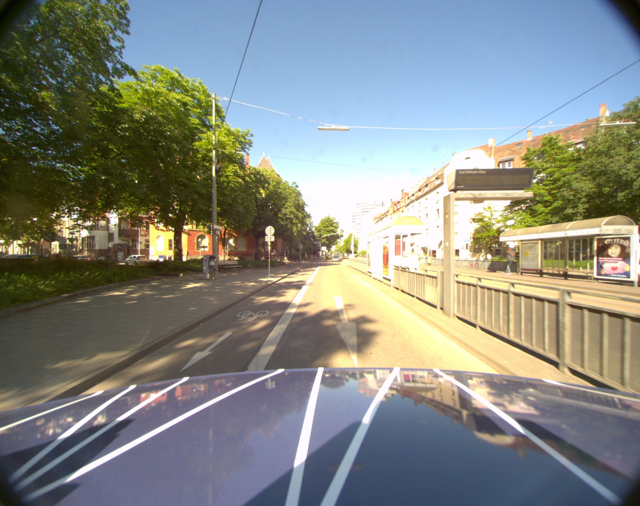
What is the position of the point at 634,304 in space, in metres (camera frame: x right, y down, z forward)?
(10.22, 1.60, 7.32)

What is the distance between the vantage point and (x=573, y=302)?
762 centimetres

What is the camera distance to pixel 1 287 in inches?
228

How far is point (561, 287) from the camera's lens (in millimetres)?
10016

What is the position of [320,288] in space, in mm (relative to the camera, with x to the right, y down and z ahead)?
(-58, 1579, 10762)

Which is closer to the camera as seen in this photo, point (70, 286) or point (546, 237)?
point (70, 286)

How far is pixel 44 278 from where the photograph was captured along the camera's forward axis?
805 cm

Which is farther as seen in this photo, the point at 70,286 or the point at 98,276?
the point at 98,276

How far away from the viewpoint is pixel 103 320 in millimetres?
5181

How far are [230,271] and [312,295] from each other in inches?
435

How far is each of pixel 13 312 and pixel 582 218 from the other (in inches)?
1455

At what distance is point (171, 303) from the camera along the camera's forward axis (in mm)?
7001

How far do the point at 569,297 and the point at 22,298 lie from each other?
1704 cm

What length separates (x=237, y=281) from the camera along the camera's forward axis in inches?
499

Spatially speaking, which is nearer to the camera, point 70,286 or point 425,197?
point 70,286

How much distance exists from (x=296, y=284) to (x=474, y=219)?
4063 centimetres

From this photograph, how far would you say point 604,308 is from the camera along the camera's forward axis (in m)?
6.69

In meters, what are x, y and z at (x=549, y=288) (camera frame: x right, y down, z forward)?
(10.53, 1.54, 10.37)

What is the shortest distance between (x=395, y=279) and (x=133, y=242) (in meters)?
55.4

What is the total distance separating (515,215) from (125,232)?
2445 inches

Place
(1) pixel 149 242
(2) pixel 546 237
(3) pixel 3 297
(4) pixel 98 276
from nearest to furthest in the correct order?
(3) pixel 3 297, (4) pixel 98 276, (2) pixel 546 237, (1) pixel 149 242

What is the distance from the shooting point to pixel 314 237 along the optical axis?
62.1 m

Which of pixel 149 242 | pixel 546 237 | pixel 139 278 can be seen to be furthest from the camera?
pixel 149 242
